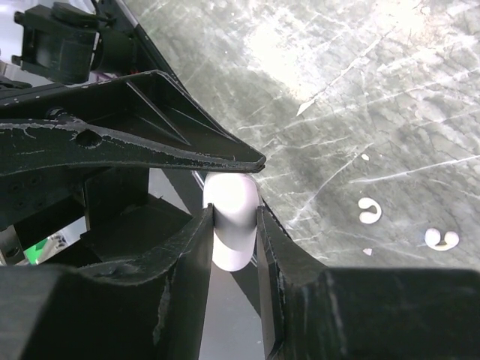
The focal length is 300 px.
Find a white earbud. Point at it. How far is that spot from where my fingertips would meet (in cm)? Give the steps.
Where the fingertips would meet: at (234, 215), depth ≈ 14.9 cm
White earbud: at (365, 202), depth ≈ 31.5 cm
Forward = object depth - fingertip depth = 31.5 - 14.9 = 16.6 cm
Right of the fingertips ≈ 13.4 cm
Down from the fingertips ≈ 0.8 cm
Distance = sqrt(forward^2 + right^2 + down^2) = sqrt(16.6^2 + 13.4^2 + 0.8^2) = 21.3 cm
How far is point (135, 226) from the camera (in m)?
0.193
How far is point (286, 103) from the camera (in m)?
0.346
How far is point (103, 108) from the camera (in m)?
0.141
